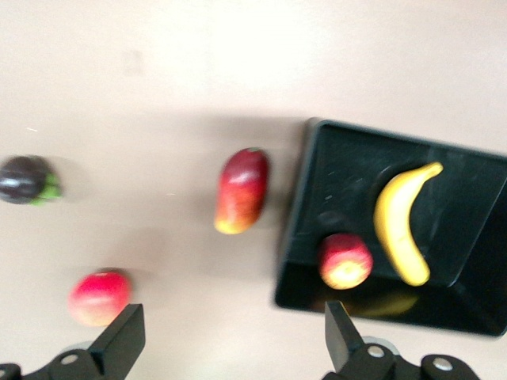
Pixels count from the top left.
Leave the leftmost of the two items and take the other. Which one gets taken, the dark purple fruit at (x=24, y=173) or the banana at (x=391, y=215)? The banana
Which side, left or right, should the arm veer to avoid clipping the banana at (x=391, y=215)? Left
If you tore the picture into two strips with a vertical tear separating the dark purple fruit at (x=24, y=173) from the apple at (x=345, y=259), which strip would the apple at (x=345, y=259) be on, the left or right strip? Right
